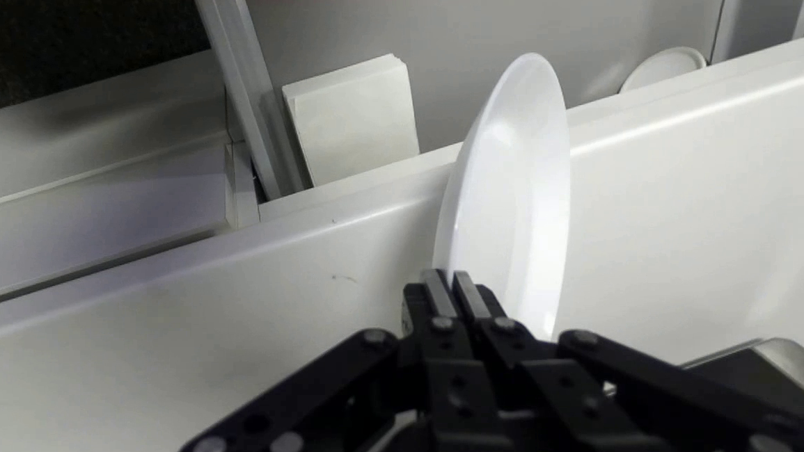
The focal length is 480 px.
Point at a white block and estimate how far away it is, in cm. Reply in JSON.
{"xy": [350, 106], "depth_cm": 42.2}
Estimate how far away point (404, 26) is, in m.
0.439
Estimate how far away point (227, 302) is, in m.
0.318
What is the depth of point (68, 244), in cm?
37.7
